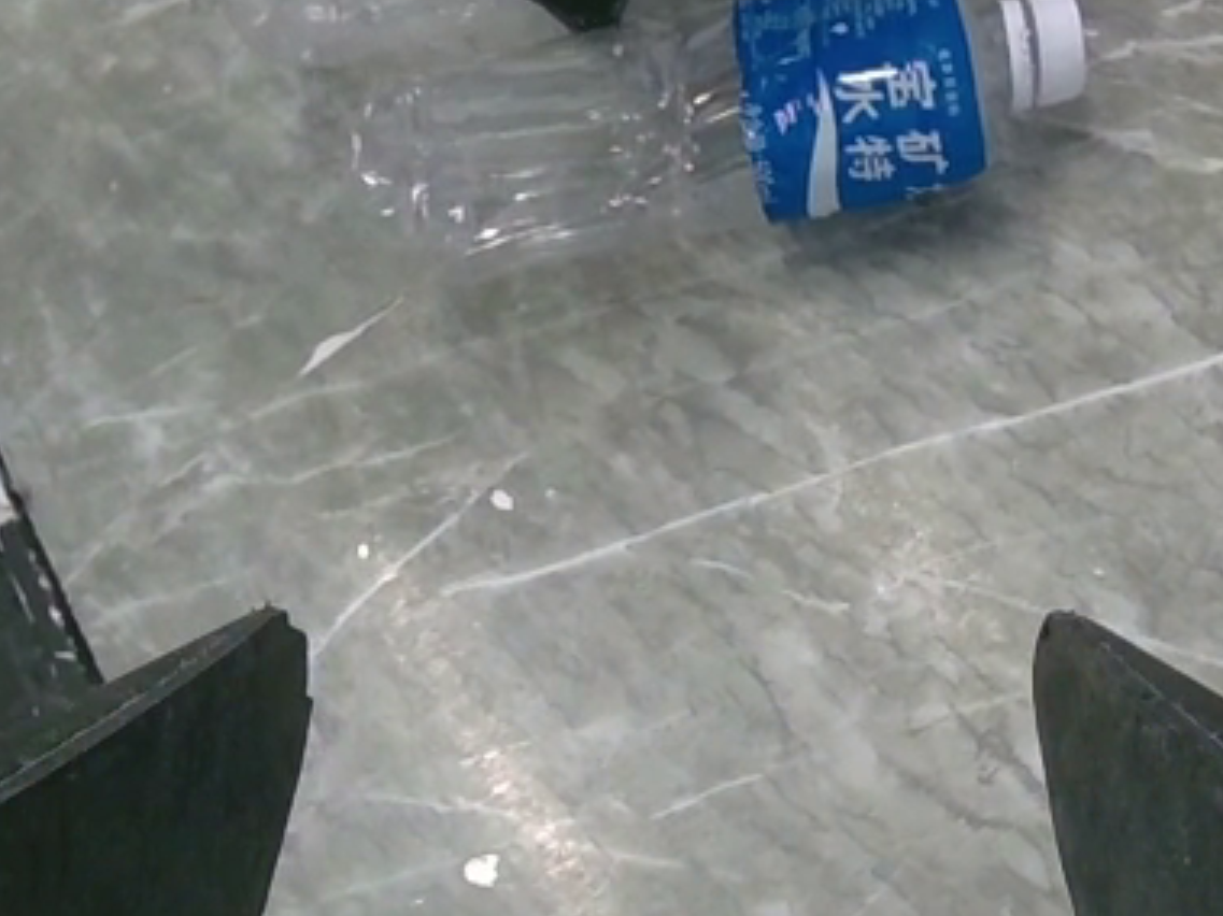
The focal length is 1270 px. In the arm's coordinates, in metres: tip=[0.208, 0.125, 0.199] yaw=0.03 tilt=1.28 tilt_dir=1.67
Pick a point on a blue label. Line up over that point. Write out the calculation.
Blue label: at (863, 101)
Spot straight below the gripper: (868, 850)
Gap right in the image ≈ 0.014 m
Gap up in the image ≈ 0.187 m
Image right, in the arm's axes = (cos(yaw), sin(yaw)) = (cos(0.03), sin(0.03)) = (1.000, 0.030)
Image up, in the arm's axes = (-sin(yaw), cos(yaw)) = (-0.030, 1.000)
Move = gap right × image right + gap up × image up = 0.014 × (1.000, 0.030) + 0.187 × (-0.030, 1.000) = (0.008, 0.187) m
Goal = tip + move = (0.208, 0.125) + (0.008, 0.187) = (0.216, 0.312) m
Length of the move = √(0.008² + 0.187²) = 0.187 m
Lined up before moving (within 0.02 m)? 0.187 ≥ 0.02, so no
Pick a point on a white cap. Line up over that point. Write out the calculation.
White cap: at (1043, 27)
Spot straight below the gripper: (868, 850)
Gap right in the image ≈ 0.062 m
Gap up in the image ≈ 0.211 m
Image right, in the arm's axes = (cos(yaw), sin(yaw)) = (cos(0.03), sin(0.03)) = (1.000, 0.030)
Image up, in the arm's axes = (-sin(yaw), cos(yaw)) = (-0.030, 1.000)
Move = gap right × image right + gap up × image up = 0.062 × (1.000, 0.030) + 0.211 × (-0.030, 1.000) = (0.056, 0.213) m
Goal = tip + move = (0.208, 0.125) + (0.056, 0.213) = (0.264, 0.338) m
Length of the move = √(0.056² + 0.213²) = 0.220 m
Lined up before moving (within 0.02 m)? 0.220 ≥ 0.02, so no
